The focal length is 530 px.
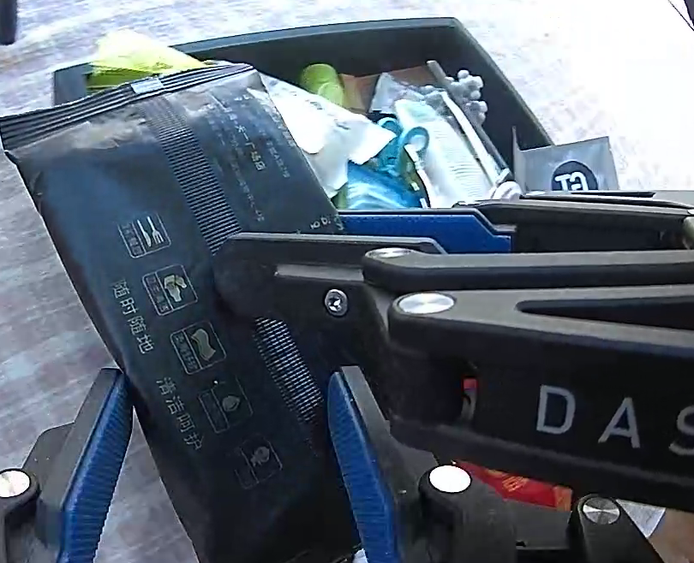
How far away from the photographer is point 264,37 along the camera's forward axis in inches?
10.81

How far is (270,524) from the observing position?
0.117m

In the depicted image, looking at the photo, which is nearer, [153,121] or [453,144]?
[153,121]

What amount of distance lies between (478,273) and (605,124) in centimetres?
57.3

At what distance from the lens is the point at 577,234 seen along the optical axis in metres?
0.116

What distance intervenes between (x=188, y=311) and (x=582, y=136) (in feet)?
1.632

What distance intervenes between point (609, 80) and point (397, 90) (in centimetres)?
43.6

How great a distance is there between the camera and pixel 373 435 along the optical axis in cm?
9.4

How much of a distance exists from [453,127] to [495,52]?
0.231 m

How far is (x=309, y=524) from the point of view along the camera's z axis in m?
0.122

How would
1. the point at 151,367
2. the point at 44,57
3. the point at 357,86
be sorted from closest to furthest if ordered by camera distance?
the point at 151,367
the point at 44,57
the point at 357,86

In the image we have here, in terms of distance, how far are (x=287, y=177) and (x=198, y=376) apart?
0.053 m

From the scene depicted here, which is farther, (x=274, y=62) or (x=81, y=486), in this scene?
(x=274, y=62)

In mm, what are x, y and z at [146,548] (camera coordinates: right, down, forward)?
(-79, 116, 192)

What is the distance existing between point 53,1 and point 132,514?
0.313 metres

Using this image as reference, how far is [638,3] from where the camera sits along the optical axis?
95.3 centimetres

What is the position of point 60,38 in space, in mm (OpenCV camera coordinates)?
(-170, -150, 262)

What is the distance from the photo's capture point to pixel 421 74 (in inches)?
15.57

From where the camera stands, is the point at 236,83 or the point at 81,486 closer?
the point at 81,486

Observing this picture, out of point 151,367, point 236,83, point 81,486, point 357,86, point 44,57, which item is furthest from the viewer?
point 357,86

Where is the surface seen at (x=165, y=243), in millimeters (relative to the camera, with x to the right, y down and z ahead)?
(-39, -8, 110)

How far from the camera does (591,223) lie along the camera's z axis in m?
0.112

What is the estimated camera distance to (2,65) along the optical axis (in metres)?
0.237
